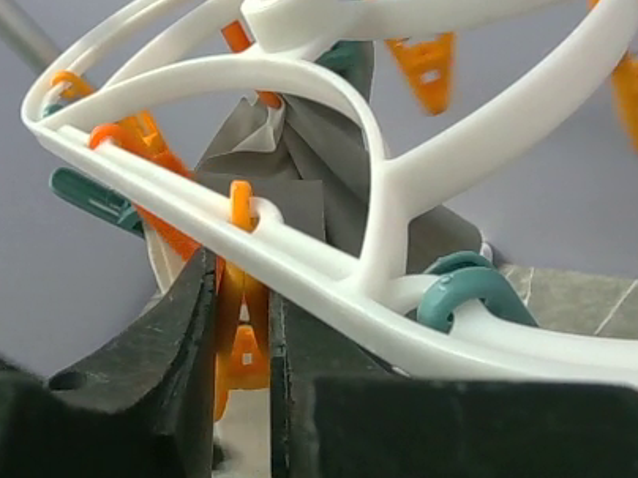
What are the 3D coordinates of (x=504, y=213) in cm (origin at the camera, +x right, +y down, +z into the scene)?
(17.2, -2.5, 59.1)

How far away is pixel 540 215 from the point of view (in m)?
0.57

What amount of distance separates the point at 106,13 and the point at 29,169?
0.28 meters

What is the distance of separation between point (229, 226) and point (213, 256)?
21 millimetres

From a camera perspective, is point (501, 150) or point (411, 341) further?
point (501, 150)

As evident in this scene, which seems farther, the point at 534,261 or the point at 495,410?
the point at 534,261

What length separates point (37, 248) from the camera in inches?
32.24

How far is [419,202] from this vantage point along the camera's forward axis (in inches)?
4.22

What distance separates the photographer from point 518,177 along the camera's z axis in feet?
1.79

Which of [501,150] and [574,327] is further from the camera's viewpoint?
[574,327]

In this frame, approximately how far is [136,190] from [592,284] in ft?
1.72

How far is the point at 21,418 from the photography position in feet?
0.11

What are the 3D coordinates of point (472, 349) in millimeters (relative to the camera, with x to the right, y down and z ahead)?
(20, 14, 85)

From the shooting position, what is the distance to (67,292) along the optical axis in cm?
85.5

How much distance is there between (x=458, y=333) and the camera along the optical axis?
90 millimetres

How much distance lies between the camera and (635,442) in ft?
0.12

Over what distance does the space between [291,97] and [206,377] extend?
0.10 meters
